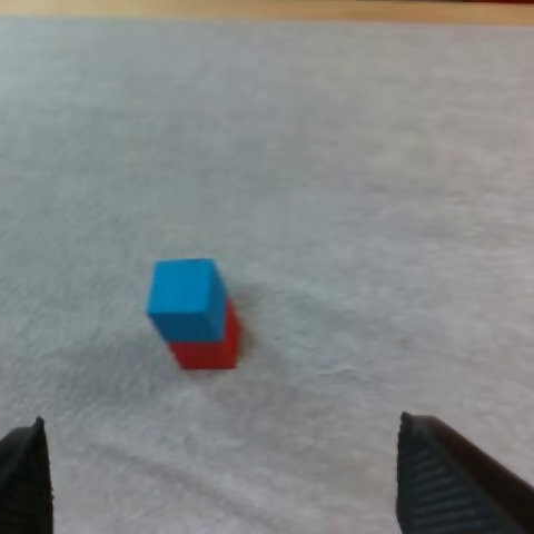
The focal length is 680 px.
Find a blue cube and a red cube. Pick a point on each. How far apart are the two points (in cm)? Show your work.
Blue cube: pixel (186, 298), depth: about 41.8 cm
Red cube: pixel (211, 348), depth: about 44.9 cm
Gap in the image plane: about 3.8 cm
Depth gap = 44.9 - 41.8 = 3.1 cm
Distance = sqrt(gap in the image plane^2 + depth gap^2) = sqrt(3.8^2 + 3.1^2) = 4.9 cm
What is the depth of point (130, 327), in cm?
51.2
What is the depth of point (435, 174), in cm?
51.9
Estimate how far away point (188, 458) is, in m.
0.444
